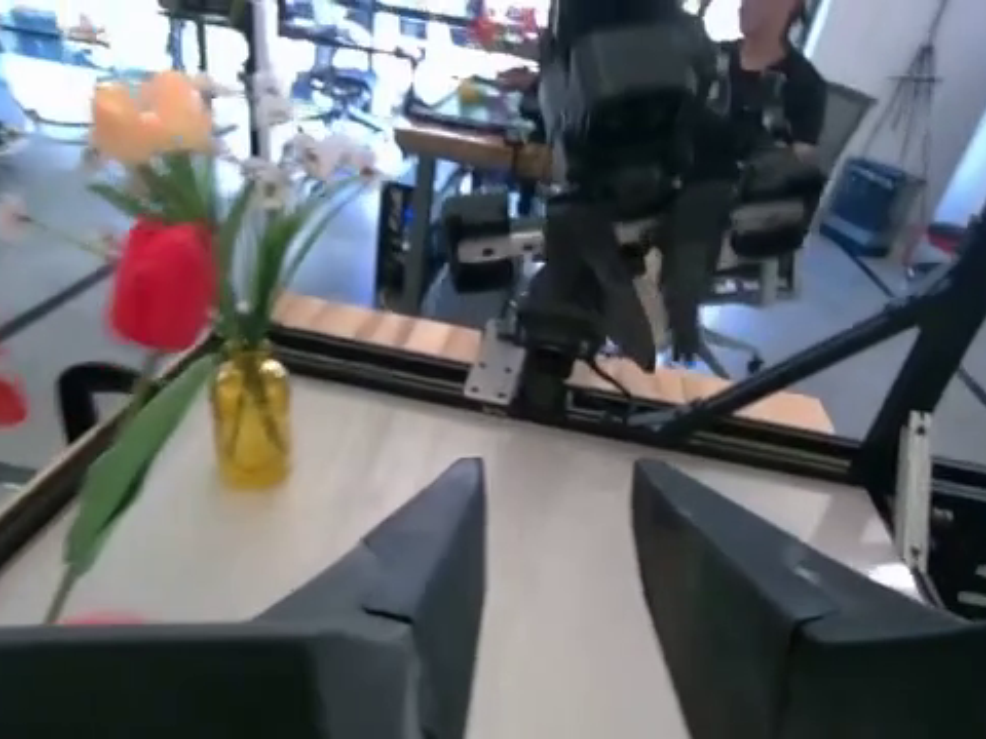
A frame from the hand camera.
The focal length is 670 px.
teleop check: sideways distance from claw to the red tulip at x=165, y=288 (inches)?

left: 4.8in

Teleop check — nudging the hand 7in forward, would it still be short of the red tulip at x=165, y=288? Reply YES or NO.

NO

